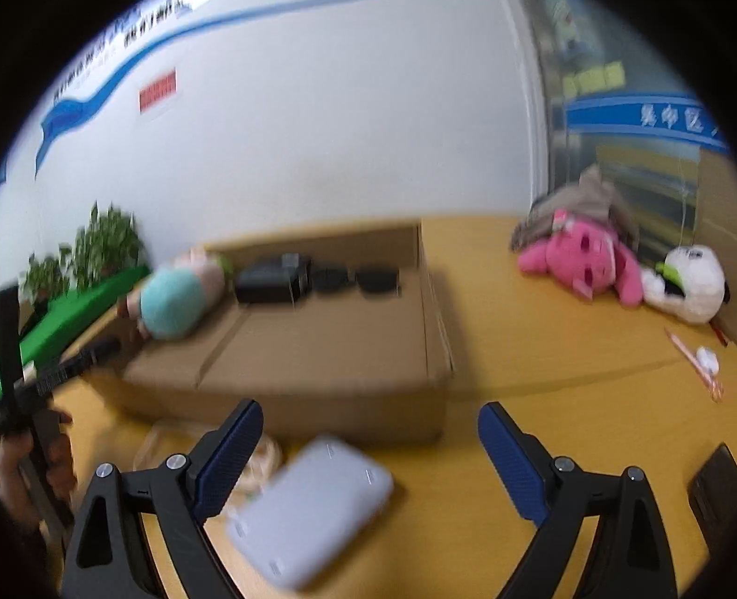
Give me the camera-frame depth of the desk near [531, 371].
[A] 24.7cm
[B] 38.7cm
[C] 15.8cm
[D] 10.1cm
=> A
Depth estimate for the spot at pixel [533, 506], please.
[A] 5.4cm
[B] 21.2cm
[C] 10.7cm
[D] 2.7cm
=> A
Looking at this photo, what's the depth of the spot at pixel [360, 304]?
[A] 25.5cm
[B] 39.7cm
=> B
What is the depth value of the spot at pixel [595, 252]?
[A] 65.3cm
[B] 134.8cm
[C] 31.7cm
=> C
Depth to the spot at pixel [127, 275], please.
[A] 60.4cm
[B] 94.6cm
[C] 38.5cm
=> B
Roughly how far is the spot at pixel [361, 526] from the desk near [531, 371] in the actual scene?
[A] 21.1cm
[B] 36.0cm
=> A
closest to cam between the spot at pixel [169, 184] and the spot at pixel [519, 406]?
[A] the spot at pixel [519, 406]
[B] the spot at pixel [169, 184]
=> A
